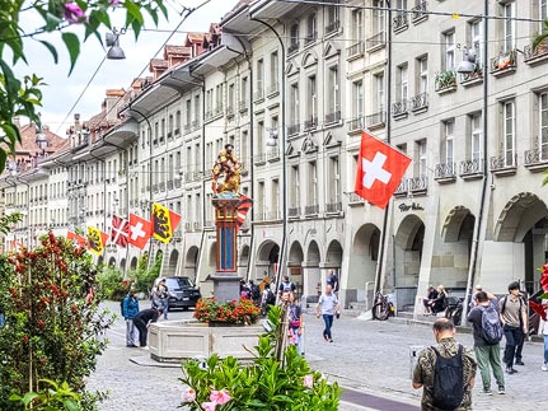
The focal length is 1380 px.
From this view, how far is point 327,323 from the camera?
33186 millimetres

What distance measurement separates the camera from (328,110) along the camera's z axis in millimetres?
52435

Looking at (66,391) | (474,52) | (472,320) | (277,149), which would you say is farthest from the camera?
(277,149)

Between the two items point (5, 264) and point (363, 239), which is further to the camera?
point (363, 239)

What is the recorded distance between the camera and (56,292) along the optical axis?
13.3 m

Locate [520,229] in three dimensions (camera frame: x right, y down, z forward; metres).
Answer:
(6.99, 0.68, 39.15)

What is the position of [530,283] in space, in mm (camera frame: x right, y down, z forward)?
(7728, 2334, 41583)

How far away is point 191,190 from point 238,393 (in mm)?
63384

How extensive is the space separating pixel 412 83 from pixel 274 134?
42.4ft

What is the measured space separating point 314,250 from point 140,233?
1113 cm

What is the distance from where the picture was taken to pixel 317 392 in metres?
9.59

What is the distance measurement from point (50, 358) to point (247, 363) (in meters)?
11.8

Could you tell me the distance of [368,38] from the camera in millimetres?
48027

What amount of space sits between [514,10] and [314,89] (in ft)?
58.5

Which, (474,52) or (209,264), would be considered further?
(209,264)

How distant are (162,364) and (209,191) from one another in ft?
140

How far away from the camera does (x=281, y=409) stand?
944 cm

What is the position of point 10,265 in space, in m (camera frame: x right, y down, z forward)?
(-2.63, 0.60, 13.81)

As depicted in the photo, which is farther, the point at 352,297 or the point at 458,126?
the point at 352,297

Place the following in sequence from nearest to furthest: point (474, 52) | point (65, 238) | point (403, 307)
point (65, 238) < point (474, 52) < point (403, 307)

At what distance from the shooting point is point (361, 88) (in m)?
49.5

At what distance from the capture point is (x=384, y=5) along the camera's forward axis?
154 feet

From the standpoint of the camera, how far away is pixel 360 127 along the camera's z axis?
161ft
